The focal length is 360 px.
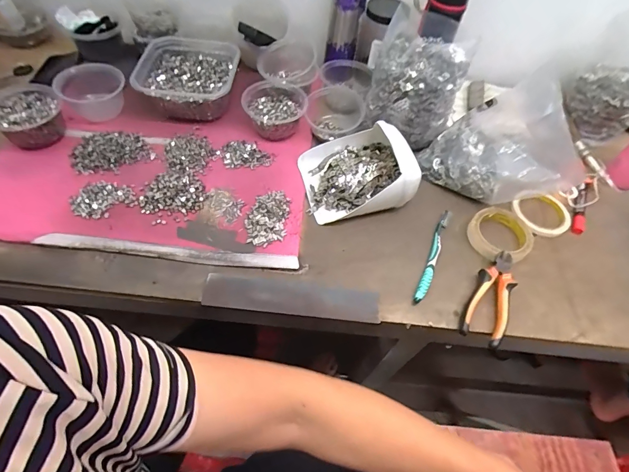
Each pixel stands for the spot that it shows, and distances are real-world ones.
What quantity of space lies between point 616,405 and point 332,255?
3.125 ft

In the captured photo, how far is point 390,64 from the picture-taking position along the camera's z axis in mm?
589

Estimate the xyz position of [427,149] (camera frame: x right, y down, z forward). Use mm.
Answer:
(208, -160, 671)

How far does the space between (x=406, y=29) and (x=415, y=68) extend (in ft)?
0.267

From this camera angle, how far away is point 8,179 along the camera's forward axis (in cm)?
59.8

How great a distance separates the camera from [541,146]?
0.556 m

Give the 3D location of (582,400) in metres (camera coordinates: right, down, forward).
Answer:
(0.758, 0.464, 1.025)

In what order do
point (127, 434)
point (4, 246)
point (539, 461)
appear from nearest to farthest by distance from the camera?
point (127, 434) < point (539, 461) < point (4, 246)

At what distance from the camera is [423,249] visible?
574mm

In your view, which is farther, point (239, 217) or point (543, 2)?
point (543, 2)

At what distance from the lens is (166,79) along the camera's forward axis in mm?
688

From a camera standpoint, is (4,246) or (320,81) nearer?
(4,246)

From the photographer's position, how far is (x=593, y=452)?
1.556ft

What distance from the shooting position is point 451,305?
53.2cm

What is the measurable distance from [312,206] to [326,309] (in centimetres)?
18.0

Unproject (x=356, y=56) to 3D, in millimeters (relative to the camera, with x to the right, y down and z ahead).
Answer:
(91, -386, 780)

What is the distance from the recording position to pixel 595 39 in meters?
0.736

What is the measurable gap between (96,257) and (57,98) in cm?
31.2

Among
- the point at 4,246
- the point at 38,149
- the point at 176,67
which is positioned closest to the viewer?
the point at 4,246

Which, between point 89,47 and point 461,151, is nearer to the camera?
point 461,151

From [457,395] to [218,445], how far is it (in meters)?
0.902

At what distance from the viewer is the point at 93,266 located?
528 millimetres

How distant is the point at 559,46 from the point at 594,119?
17.6 centimetres
